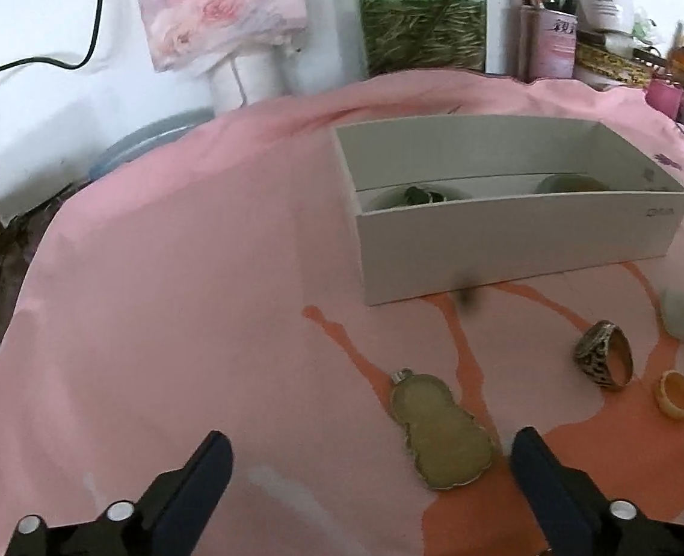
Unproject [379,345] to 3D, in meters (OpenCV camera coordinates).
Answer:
(0.015, 0.027, 0.143)

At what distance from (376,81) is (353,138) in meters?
0.107

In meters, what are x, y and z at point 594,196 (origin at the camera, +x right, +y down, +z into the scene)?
(0.105, -0.039, 0.128)

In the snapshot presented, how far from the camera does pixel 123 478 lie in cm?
11.3

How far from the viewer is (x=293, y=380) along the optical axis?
0.137 metres

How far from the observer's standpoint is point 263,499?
4.12 inches

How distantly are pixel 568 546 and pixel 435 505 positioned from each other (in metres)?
0.050

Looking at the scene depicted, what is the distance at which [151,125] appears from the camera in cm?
36.4

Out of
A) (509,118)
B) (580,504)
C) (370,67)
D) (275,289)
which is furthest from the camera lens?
(370,67)

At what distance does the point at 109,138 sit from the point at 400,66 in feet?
1.111

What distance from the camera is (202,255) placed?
201mm

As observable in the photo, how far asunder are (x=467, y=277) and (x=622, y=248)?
9.2cm

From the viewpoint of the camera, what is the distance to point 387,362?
0.450 ft

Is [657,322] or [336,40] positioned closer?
[657,322]

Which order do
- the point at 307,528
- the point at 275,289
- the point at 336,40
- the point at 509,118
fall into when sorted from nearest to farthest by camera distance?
the point at 307,528
the point at 275,289
the point at 509,118
the point at 336,40

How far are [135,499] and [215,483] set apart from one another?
0.056m

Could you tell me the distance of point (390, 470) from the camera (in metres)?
0.107

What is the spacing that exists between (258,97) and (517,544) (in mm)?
342

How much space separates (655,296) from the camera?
140 mm

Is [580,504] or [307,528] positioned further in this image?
[307,528]

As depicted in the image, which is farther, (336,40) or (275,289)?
(336,40)

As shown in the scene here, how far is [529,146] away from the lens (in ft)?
0.687

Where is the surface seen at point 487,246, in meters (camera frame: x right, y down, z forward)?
(0.059, -0.014, 0.142)
